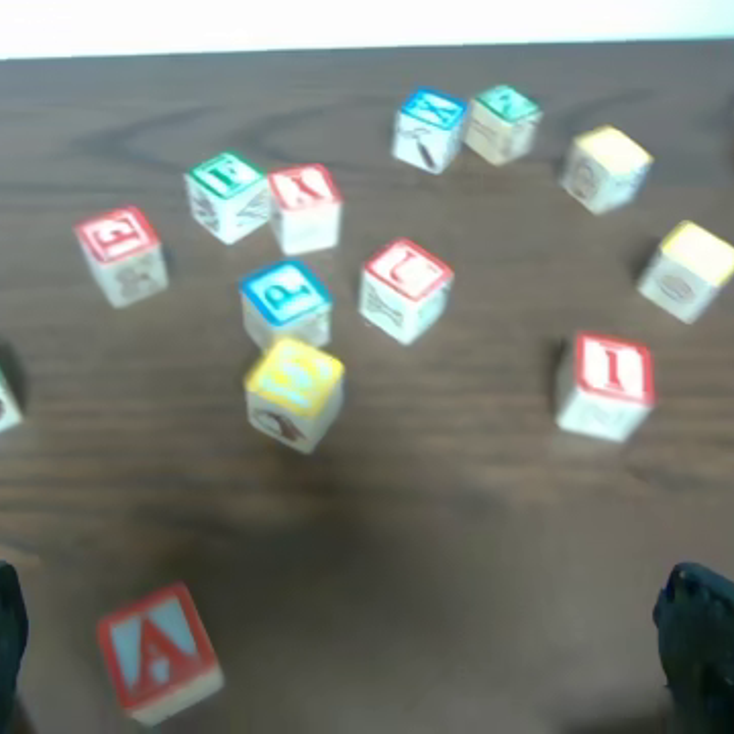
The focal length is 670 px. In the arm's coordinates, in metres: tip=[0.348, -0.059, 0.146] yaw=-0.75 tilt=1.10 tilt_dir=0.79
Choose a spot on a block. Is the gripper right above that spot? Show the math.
Block: pixel (162, 663)
Where the gripper would land: below the picture
Gap right in the picture ≈ -0.045 m
Gap up in the picture ≈ 0.019 m
Picture right, in the arm's axes = (cos(yaw), sin(yaw)) = (cos(-0.75), sin(-0.75)) = (0.732, -0.682)
Picture up, in the arm's axes = (-sin(yaw), cos(yaw)) = (0.682, 0.732)
Move = gap right · picture right + gap up · picture up = -0.045 · (0.732, -0.682) + 0.019 · (0.682, 0.732) = (-0.020, 0.045) m
Target = tip + move = (0.348, -0.059) + (-0.020, 0.045) = (0.328, -0.014) m
Length of the move = √((-0.020)² + 0.045²) = 0.049 m
Lined up (within 0.02 m)? 0.049 ≥ 0.02, so no
